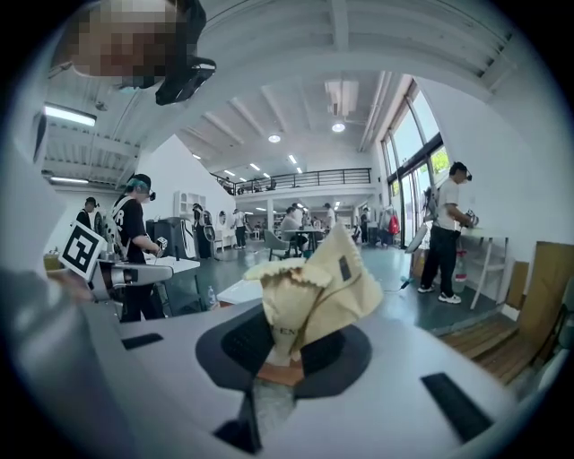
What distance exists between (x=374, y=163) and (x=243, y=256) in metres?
6.878

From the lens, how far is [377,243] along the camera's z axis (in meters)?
5.295

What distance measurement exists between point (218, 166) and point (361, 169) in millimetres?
8757

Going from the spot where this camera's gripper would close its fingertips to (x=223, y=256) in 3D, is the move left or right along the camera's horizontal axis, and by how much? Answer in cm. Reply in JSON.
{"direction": "left", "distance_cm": 197.4}

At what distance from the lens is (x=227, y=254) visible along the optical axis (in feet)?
13.519

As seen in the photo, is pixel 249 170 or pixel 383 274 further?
pixel 249 170

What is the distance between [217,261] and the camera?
10.657 feet

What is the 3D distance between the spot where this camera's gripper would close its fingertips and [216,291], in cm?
207.5

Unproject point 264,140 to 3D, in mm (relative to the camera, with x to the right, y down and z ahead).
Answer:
(-1498, -5361, 6972)

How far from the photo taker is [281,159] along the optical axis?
7747 millimetres

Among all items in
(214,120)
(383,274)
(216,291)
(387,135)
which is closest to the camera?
(216,291)

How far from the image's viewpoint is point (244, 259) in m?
3.484

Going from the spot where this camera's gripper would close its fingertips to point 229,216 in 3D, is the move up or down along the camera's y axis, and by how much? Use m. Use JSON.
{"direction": "up", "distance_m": 0.668}

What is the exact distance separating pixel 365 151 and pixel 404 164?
354.8 cm

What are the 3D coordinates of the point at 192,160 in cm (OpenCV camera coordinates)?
(-316.4, -229.7, 353.3)

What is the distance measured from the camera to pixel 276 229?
24.404 feet

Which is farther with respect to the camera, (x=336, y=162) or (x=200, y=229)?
(x=336, y=162)

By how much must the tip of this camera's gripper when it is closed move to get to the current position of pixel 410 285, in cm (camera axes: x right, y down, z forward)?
(179.0, 74.9, 140.8)

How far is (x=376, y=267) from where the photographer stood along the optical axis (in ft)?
8.004

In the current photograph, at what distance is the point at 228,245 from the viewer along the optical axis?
5128 millimetres

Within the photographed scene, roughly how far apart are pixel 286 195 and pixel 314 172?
1.906m

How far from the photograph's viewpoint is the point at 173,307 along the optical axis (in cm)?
90.7

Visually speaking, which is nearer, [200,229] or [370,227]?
[200,229]

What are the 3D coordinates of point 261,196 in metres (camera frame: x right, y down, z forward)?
(-1.553, -1.908, 7.207)

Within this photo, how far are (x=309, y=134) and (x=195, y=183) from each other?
623.1cm

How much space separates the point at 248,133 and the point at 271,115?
1.788 m

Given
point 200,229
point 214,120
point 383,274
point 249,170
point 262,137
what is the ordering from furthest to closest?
point 249,170, point 262,137, point 214,120, point 200,229, point 383,274
